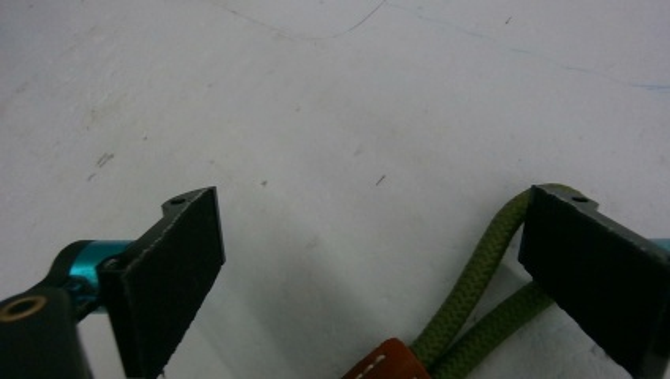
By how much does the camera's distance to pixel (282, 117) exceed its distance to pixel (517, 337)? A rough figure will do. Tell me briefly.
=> Approximately 5cm.
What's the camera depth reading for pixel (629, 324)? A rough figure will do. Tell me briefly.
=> Maybe 6cm.
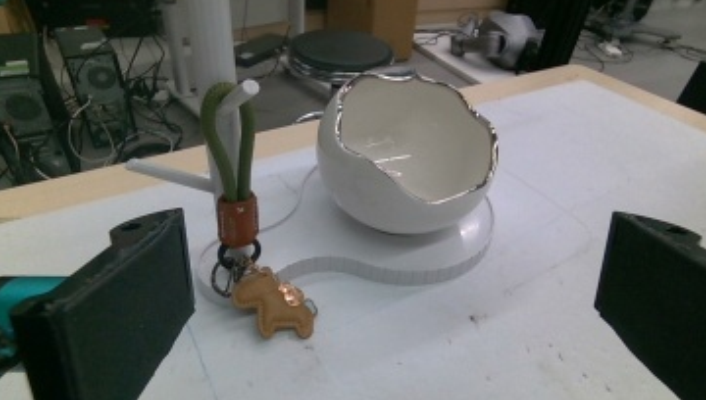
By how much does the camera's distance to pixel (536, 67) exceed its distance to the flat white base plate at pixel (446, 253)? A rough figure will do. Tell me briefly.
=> Approximately 125cm.
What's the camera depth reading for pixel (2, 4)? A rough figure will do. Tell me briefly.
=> Maybe 179cm.
